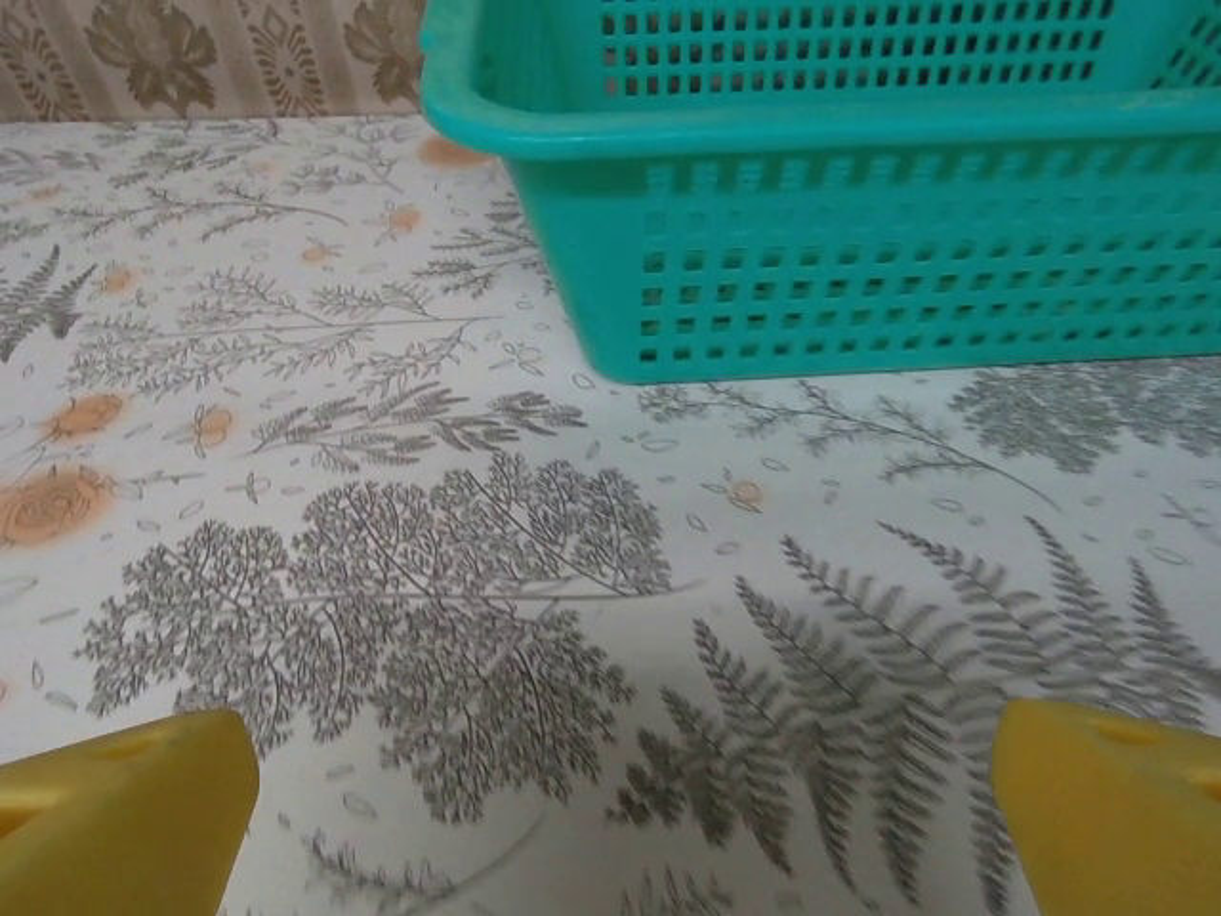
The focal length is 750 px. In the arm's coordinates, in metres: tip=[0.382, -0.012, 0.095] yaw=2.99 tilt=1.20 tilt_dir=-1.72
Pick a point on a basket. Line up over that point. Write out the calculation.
Basket: at (769, 186)
Spot straight below the gripper: (630, 902)
Gap right in the image ≈ 0.037 m
Gap up in the image ≈ 0.130 m
Image right, in the arm's axes = (cos(yaw), sin(yaw)) = (cos(2.99), sin(2.99)) = (-0.989, 0.151)
Image up, in the arm's axes = (-sin(yaw), cos(yaw)) = (-0.151, -0.989)
Move = gap right × image right + gap up × image up = 0.037 × (-0.989, 0.151) + 0.130 × (-0.151, -0.989) = (-0.056, -0.123) m
Goal = tip + move = (0.382, -0.012) + (-0.056, -0.123) = (0.326, -0.135) m
Distance to move = √((-0.056)² + (-0.123)²) = 0.135 m
Already lined up (within 0.02 m)? 0.135 ≥ 0.02, so no
